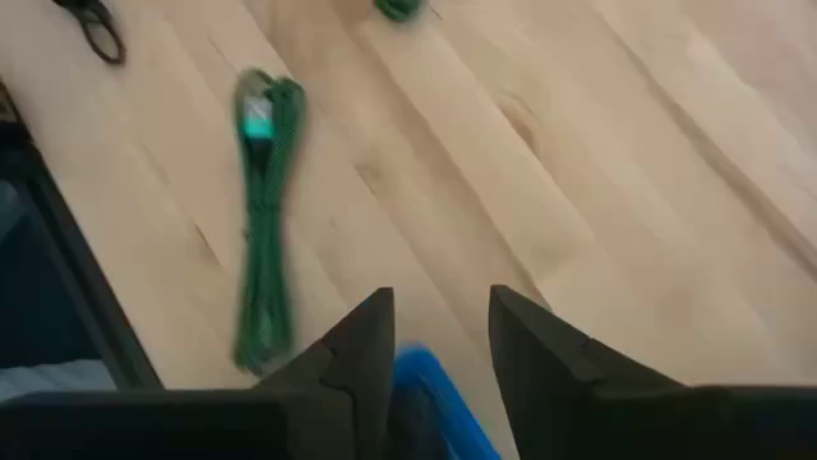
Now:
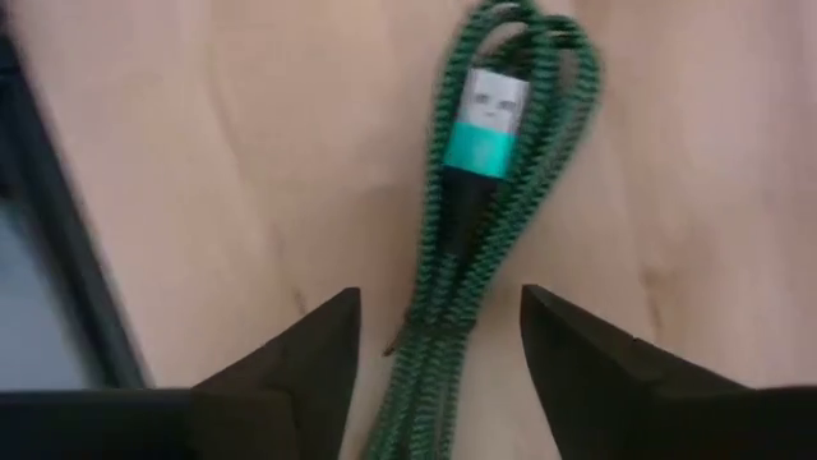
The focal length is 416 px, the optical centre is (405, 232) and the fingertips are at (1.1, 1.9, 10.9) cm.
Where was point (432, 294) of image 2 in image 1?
[254, 192]
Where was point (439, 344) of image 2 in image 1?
[266, 216]
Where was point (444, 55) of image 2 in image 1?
[234, 94]
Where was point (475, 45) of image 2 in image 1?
[246, 90]
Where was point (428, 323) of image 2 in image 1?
[258, 206]
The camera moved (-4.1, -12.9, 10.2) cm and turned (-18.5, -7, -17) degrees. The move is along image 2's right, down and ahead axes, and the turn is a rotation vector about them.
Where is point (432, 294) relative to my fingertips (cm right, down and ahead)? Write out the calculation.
Match in image 1: (254, 192)
Lens distortion: small
Without the rotation = (254, 192) rotated by (18.5, 7, 17) degrees = (337, 13)
Parallax in y = 13 - 294 = -281 px
Pixels from centre = 13 - 232 = -219 px
Depth = (focal length * move down - pixels from centre * move ahead) / parallax = (416 * (-12.9) - (-219) * 10.2) / (-281) = (-5366.4 - (-2233.8)) / (-281) = -3132.6 / (-281) = 11.1 cm
Right of the camera = (x - centre x) * depth / focal length = (432 - 405) * 11.1 / 416 = 0.7 cm
Down from the camera = (y - centre y) * depth / focal length = (294 - 232) * 11.1 / 416 = 1.7 cm
Offset = (right, down, depth) - fingertips = (0.7, 1.7, 11.1) - (1.1, 1.9, 10.9) = (-0.4, -0.2, 0.2) cm
Is that point where the fingertips would close? yes
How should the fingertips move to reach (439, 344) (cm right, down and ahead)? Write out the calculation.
Match in image 1: (266, 216)
Lens distortion: small
Without the rotation = (266, 216) rotated by (18.5, 7, 17) degrees = (343, 44)
Parallax in y = 44 - 344 = -300 px
Pixels from centre = 44 - 232 = -188 px
Depth = (focal length * move down - pixels from centre * move ahead) / parallax = (416 * (-12.9) - (-188) * 10.2) / (-300) = (-5366.4 - (-1917.6)) / (-300) = -3448.8 / (-300) = 11.5 cm
Right of the camera = (x - centre x) * depth / focal length = (439 - 405) * 11.5 / 416 = 0.9 cm
Down from the camera = (y - centre y) * depth / focal length = (344 - 232) * 11.5 / 416 = 3.1 cm
Offset = (right, down, depth) - fingertips = (0.9, 3.1, 11.5) - (1.1, 1.9, 10.9) = (-0.2, 1.2, 0.6) cm
Is that point where the fingertips would close? maybe
